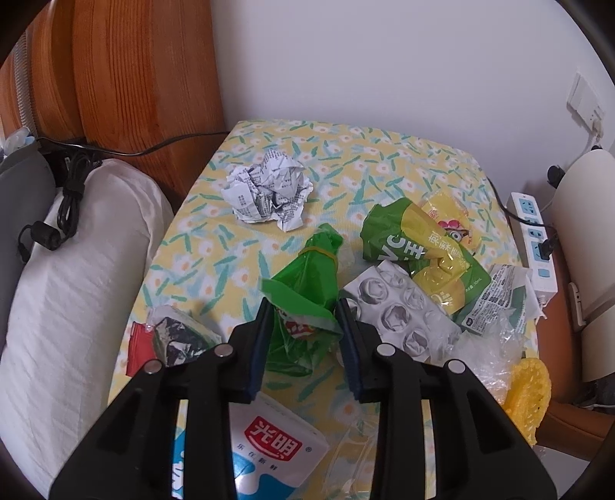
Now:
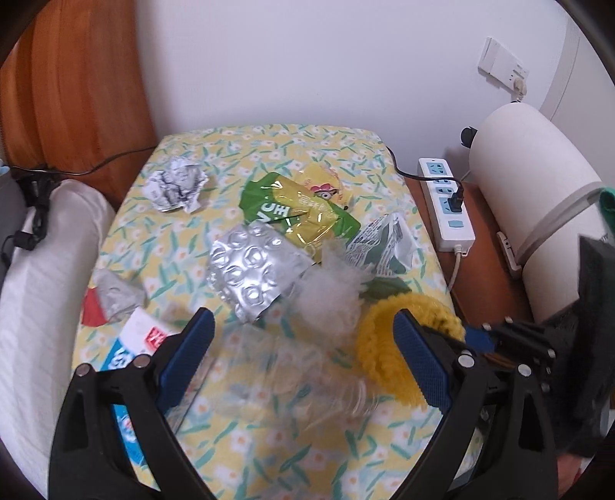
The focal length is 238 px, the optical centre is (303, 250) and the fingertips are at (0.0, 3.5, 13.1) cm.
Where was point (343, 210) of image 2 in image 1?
[472, 256]
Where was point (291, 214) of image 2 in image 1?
[424, 256]
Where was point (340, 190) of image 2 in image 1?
[470, 232]
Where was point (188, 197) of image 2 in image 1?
[285, 208]
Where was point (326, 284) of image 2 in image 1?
[484, 356]
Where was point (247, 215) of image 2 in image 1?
[367, 248]
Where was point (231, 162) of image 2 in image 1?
[332, 167]
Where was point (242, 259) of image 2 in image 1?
[382, 319]
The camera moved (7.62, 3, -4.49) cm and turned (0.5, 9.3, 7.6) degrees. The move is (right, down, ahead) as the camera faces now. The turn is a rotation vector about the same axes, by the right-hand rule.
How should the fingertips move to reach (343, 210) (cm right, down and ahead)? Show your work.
In image 1: (472, 256)
Lens distortion: too large to triangulate
Depth by eye ≈ 22.9 cm
Right of the camera ≈ 3.9 cm
Down from the camera ≈ -4.0 cm
From the fingertips = (right, down, depth) - fingertips = (3.9, -4.0, 22.9) - (0.0, 3.5, 13.1) = (3.9, -7.5, 9.8) cm
Between the fingers? no
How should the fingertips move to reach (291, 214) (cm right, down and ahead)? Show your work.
In image 1: (424, 256)
Lens distortion: too large to triangulate
Depth by eye ≈ 22.3 cm
Right of the camera = (x - centre x) · depth / focal length = (291 - 303) · 22.3 / 238 = -1.1 cm
Down from the camera = (y - centre y) · depth / focal length = (214 - 250) · 22.3 / 238 = -3.4 cm
From the fingertips = (right, down, depth) - fingertips = (-1.1, -3.4, 22.3) - (0.0, 3.5, 13.1) = (-1.1, -6.9, 9.2) cm
Between the fingers? no
